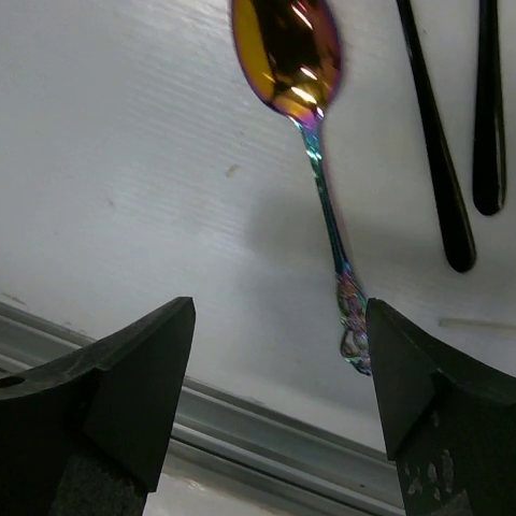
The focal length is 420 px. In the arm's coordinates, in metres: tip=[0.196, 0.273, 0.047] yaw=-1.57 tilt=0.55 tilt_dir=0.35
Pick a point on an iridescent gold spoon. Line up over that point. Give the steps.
Iridescent gold spoon: pixel (286, 38)
Where the gripper would land: (297, 272)
Error right in the image ≈ -0.001 m
Error up in the image ≈ 0.088 m
Image right, in the arm's axes = (cos(yaw), sin(yaw)) = (cos(-1.57), sin(-1.57)) = (0.001, -1.000)
Image up, in the arm's axes = (-sin(yaw), cos(yaw)) = (1.000, 0.001)
Move = error right · image right + error up · image up = -0.001 · (0.001, -1.000) + 0.088 · (1.000, 0.001) = (0.088, 0.001) m
Target = tip + move = (0.196, 0.273) + (0.088, 0.001) = (0.284, 0.274) m
Length of the move = √(0.088² + 0.001²) = 0.088 m
Lined up to begin with (within 0.02 m)? 0.088 ≥ 0.02, so no
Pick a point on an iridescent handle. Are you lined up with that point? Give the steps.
Iridescent handle: pixel (350, 295)
Where the gripper would land: (297, 272)
Error right in the image ≈ 0.023 m
Error up in the image ≈ -0.007 m
Image right, in the arm's axes = (cos(yaw), sin(yaw)) = (cos(-1.57), sin(-1.57)) = (0.001, -1.000)
Image up, in the arm's axes = (-sin(yaw), cos(yaw)) = (1.000, 0.001)
Move = error right · image right + error up · image up = 0.023 · (0.001, -1.000) + (-0.007) · (1.000, 0.001) = (-0.007, -0.023) m
Target = tip + move = (0.196, 0.273) + (-0.007, -0.023) = (0.189, 0.250) m
Length of the move = √((-0.007)² + (-0.023)²) = 0.024 m
Lined up (within 0.02 m)? 0.024 ≥ 0.02, so no
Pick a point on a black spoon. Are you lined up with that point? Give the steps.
Black spoon: pixel (458, 239)
Where the gripper would land: (297, 272)
Error right in the image ≈ 0.062 m
Error up in the image ≈ 0.020 m
Image right, in the arm's axes = (cos(yaw), sin(yaw)) = (cos(-1.57), sin(-1.57)) = (0.001, -1.000)
Image up, in the arm's axes = (-sin(yaw), cos(yaw)) = (1.000, 0.001)
Move = error right · image right + error up · image up = 0.062 · (0.001, -1.000) + 0.020 · (1.000, 0.001) = (0.020, -0.062) m
Target = tip + move = (0.196, 0.273) + (0.020, -0.062) = (0.216, 0.211) m
Length of the move = √(0.020² + (-0.062)²) = 0.065 m
Lined up (within 0.02 m)? 0.065 ≥ 0.02, so no
